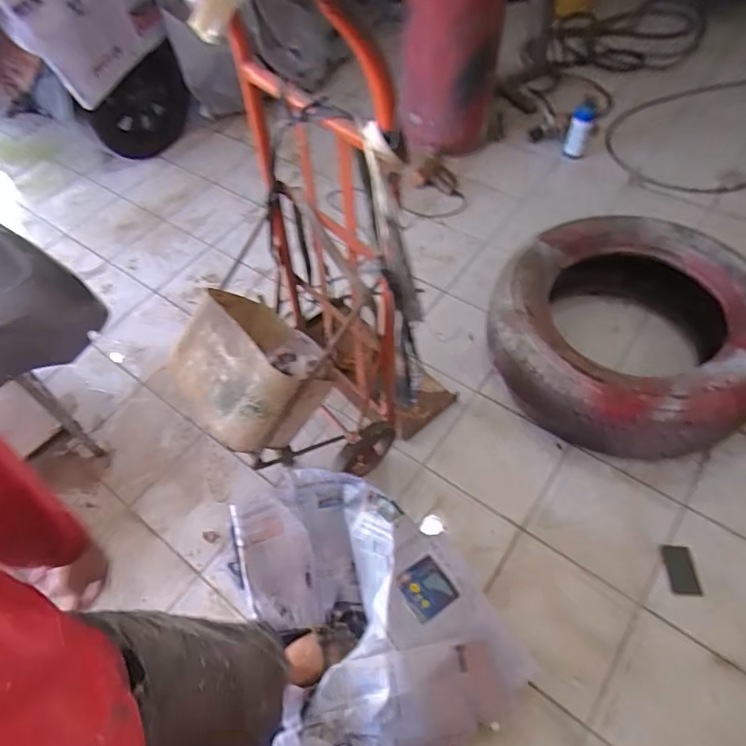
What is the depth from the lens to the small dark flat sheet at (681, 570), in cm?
122.0
